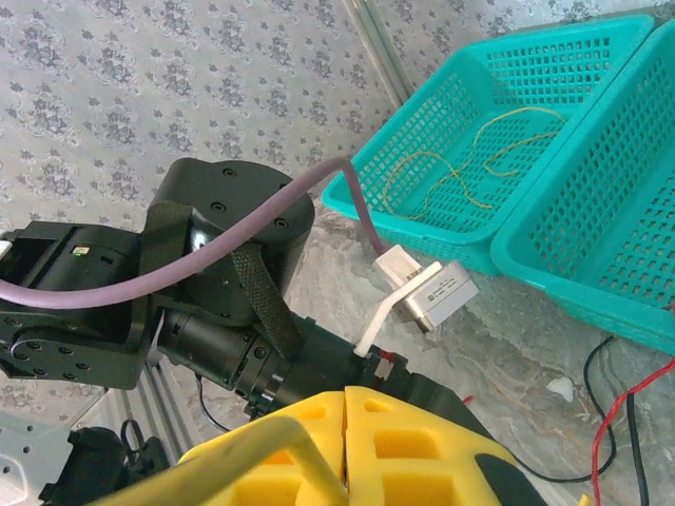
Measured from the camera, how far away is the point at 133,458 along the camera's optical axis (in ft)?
1.760

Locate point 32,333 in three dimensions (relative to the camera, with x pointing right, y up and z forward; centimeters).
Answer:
(-13.6, -3.6, 18.1)

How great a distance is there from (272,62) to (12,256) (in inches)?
24.05

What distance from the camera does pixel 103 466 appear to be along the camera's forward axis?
0.404 metres

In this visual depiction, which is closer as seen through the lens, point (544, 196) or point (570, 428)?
point (570, 428)

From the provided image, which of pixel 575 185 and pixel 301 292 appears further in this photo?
pixel 301 292

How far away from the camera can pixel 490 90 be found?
24.74 inches

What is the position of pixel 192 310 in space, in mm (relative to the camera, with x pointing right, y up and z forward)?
(-70, -27, 195)

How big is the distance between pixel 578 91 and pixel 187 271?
0.571m

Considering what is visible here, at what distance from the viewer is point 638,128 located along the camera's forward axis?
1.336 ft

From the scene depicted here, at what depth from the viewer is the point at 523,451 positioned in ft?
1.066

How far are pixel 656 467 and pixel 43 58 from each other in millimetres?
777

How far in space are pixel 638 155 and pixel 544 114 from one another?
199mm

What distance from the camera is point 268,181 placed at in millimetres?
195

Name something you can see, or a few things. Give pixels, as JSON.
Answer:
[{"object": "yellow cable", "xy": [243, 443]}]

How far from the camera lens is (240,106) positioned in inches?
27.65

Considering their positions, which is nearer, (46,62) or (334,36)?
(46,62)

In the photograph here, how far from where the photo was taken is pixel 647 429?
0.966 ft
